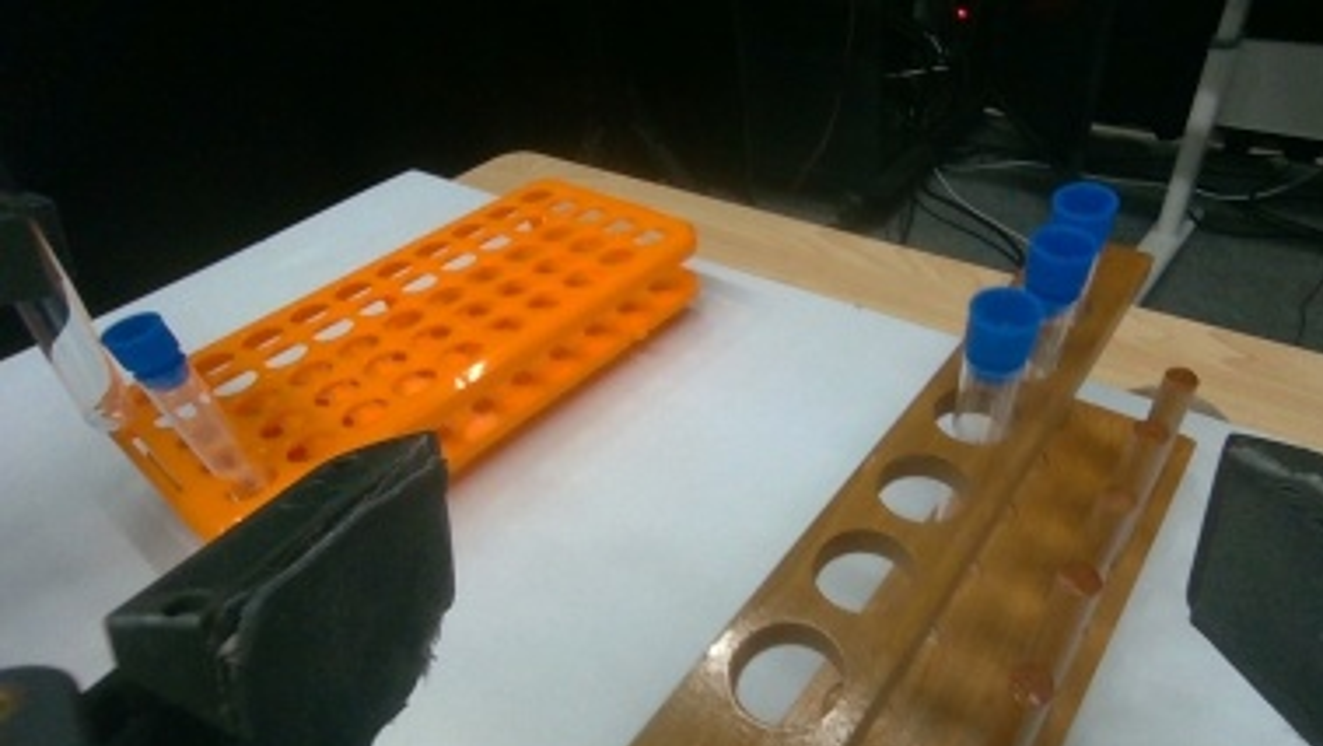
### Imagine a barrier running down the left edge of the frame. Which would be nearer to it sideways, the blue cap at column 141, row 341 or the blue-capped tube at column 1002, row 330?
the blue cap

### Which way must the camera pan, left or right, for the orange tube rack at column 460, row 330 to leave the frame without ever passing the middle?
right

### Suppose you trimmed away the right half of the picture. Would most of the blue-capped tube at column 1002, row 330 remain?
no

